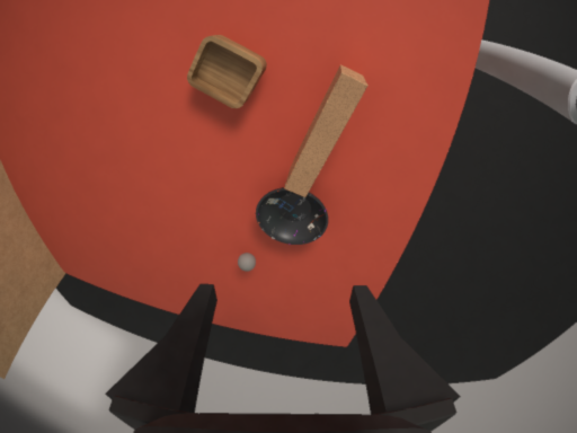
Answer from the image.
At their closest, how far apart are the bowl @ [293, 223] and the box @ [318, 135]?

1.1 centimetres.

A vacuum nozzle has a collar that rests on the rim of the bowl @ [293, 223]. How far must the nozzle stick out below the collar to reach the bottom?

2.9 centimetres.

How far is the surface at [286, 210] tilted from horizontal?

0 degrees.

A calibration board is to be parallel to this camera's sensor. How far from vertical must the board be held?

49 degrees.

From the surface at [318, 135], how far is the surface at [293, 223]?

21.1 centimetres.

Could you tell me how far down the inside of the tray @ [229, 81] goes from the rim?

2.0 centimetres.

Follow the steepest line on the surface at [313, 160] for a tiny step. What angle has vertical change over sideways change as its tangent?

0 degrees.

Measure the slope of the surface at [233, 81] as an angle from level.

0 degrees.

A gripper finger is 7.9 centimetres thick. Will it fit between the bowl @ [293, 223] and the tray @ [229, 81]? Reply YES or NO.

YES.

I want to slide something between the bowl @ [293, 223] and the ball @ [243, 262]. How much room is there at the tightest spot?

9.6 centimetres.

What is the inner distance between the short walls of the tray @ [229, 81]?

7.9 centimetres.

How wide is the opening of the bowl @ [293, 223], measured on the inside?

11.6 centimetres.

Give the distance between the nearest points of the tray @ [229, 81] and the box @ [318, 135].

8.9 centimetres.

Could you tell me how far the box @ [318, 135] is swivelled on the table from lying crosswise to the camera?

68 degrees.

